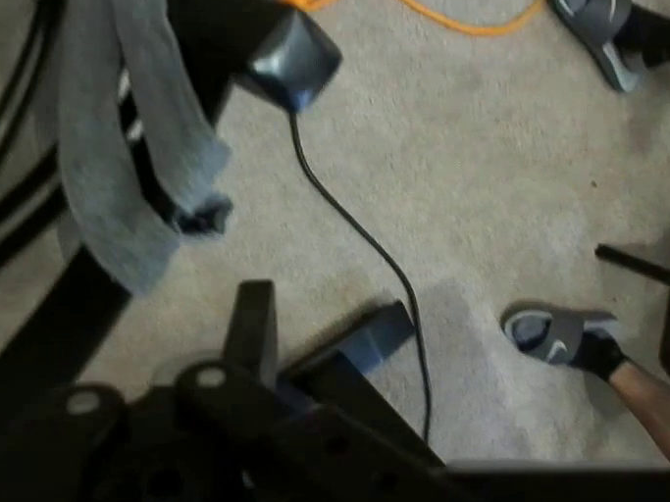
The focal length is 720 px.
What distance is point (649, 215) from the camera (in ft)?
4.904

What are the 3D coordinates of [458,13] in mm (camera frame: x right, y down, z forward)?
(207, -400, 1199)

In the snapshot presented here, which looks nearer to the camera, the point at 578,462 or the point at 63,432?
the point at 63,432

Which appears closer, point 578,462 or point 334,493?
point 334,493

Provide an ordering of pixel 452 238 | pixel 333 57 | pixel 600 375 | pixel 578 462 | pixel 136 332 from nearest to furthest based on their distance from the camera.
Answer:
pixel 333 57 < pixel 136 332 < pixel 452 238 < pixel 600 375 < pixel 578 462

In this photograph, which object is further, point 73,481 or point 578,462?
point 578,462

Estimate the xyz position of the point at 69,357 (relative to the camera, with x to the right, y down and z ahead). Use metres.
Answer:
(-0.090, 0.036, 0.244)

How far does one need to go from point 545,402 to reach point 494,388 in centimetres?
14.4

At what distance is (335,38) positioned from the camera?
1.131 m

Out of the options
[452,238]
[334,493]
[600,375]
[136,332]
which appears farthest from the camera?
[600,375]

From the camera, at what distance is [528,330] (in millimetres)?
1423

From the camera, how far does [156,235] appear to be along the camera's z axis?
22.7 cm

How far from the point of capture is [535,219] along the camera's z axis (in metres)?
1.386

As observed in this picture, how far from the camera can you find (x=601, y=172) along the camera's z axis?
4.634 feet

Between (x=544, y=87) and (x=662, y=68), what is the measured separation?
278 mm

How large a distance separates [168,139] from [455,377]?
1.268m

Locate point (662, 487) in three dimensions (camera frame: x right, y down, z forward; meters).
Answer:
(0.042, 0.031, 0.093)

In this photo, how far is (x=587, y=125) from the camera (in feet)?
4.485

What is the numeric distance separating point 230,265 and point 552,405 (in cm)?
80.3

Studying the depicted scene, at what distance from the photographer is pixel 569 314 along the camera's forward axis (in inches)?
56.53

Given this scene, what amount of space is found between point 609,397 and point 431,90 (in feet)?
2.773

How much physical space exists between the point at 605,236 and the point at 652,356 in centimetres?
35.0

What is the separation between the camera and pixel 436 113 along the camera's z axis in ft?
4.064
